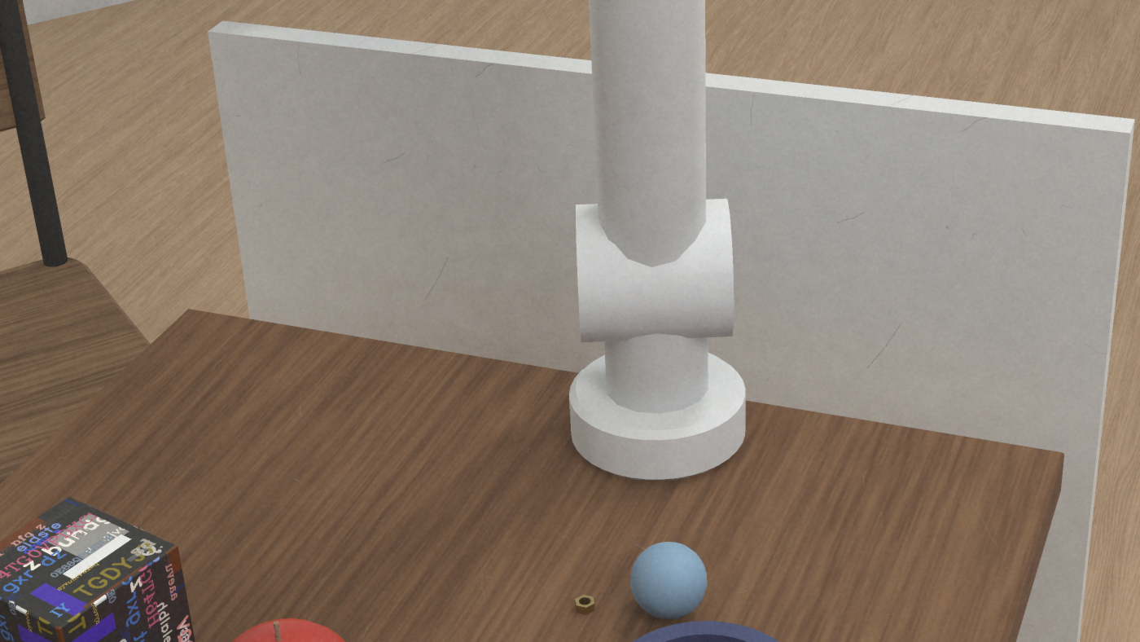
What's the depth to the nut at pixel (585, 604)? Measure in mm. Tell me briefly.
1040 mm.

Estimate the camera's range to the ball at pixel (668, 580). Measure in mm. Tell me briefly.
1011 mm, roughly.

I need the actual distance from the ball at pixel (668, 580) to the nut at pixel (585, 604), not the on-screen one. Measure in mm. Tell me briefly.
54 mm

